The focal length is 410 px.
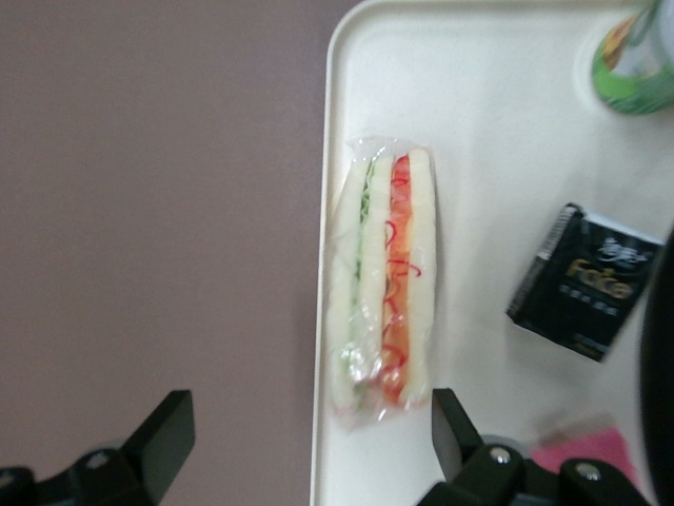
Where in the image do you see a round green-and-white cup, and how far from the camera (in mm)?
(630, 58), 184 mm

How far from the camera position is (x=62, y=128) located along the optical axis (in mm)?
281

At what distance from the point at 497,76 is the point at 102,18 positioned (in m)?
0.25

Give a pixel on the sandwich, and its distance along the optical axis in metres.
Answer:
(381, 276), 0.235 metres

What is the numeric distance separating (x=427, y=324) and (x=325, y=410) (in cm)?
9.9

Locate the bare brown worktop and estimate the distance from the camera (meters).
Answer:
(159, 210), 0.278 meters

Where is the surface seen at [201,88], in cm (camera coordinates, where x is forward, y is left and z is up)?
(26.0, 9.0, 10.7)

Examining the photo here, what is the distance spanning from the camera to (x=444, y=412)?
11.9 centimetres

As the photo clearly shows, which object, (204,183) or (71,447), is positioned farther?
(71,447)

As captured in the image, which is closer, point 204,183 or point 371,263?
point 371,263

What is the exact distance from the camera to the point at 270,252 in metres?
0.27

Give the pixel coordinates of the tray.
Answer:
(496, 127)

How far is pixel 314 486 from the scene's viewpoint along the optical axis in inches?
11.24

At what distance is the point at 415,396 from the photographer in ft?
0.80

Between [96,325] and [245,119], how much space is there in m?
0.19

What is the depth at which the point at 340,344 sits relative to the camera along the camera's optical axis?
258 mm

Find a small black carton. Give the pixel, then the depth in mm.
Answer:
[586,283], 209 mm

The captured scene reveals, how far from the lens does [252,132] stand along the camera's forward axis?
0.848ft

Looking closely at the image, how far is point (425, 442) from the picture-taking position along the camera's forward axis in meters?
0.27

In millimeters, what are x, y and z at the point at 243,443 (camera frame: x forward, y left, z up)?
(293, 71, -138)

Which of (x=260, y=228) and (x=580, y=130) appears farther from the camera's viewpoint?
(x=260, y=228)

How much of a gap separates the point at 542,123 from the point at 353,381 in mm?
188
